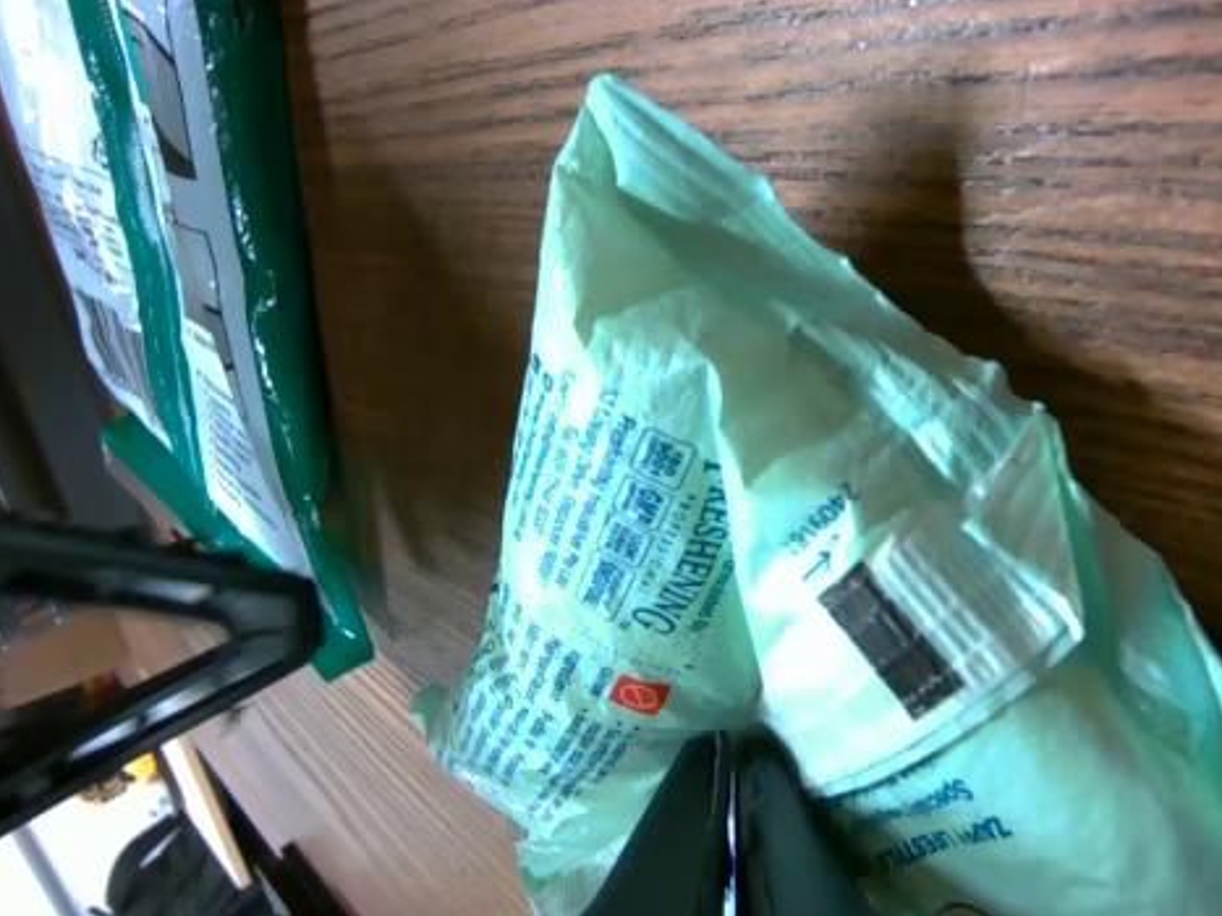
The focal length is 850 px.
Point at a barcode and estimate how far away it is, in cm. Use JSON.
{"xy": [885, 637], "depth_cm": 5.9}
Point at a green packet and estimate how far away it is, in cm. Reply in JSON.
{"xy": [142, 79], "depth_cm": 14.8}
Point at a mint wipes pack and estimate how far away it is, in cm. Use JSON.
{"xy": [815, 558], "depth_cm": 6.1}
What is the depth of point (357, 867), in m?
0.351
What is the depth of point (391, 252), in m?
0.136
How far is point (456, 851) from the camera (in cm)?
23.6
